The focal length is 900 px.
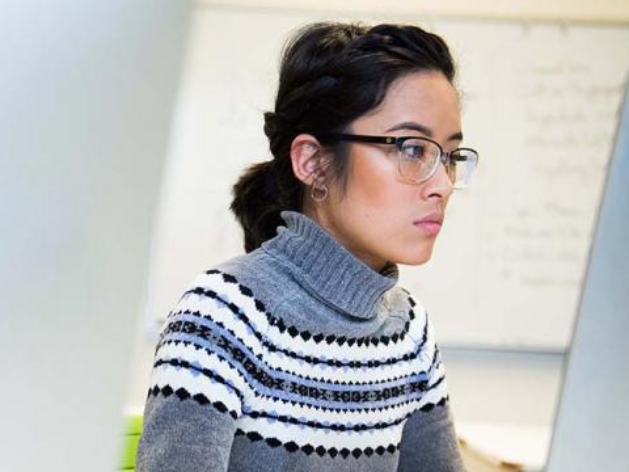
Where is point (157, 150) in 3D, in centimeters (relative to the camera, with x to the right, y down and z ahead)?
(-4, -2, 25)

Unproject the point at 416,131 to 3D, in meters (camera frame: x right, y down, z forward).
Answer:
(0.11, -0.11, 0.96)

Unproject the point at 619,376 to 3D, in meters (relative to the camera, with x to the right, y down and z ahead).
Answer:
(0.16, 0.07, 0.46)

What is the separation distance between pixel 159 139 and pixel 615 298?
0.96 feet

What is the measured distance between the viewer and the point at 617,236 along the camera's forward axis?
455 mm

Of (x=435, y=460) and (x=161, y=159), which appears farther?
(x=435, y=460)

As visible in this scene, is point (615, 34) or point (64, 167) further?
point (615, 34)

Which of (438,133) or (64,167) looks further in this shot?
(438,133)

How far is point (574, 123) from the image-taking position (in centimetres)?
249

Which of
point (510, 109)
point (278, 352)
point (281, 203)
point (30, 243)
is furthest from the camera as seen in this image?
point (510, 109)

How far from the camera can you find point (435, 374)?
106 centimetres

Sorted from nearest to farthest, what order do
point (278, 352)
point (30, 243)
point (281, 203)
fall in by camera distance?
point (30, 243), point (278, 352), point (281, 203)

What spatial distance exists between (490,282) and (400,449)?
151 cm

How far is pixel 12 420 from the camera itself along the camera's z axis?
248 mm

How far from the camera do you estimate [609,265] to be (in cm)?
46

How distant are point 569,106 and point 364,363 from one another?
174cm

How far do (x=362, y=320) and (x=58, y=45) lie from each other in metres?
0.75

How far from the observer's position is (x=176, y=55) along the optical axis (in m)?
0.25

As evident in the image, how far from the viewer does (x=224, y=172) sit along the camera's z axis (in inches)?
96.5

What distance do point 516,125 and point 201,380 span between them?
1872 mm

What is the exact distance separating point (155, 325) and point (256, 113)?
2.08ft

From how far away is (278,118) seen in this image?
1.09m

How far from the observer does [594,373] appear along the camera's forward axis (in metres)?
0.46
